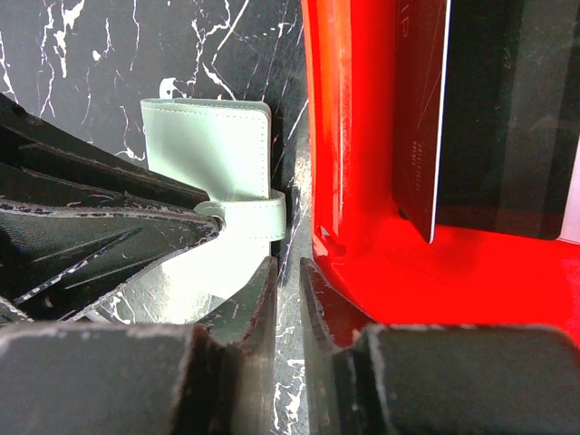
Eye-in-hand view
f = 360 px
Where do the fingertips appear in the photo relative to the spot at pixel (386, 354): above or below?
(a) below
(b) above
(b)
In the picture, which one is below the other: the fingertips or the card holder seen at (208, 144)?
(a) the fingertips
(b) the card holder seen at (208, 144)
(a)
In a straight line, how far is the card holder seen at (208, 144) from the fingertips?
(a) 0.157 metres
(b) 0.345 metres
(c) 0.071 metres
(c)
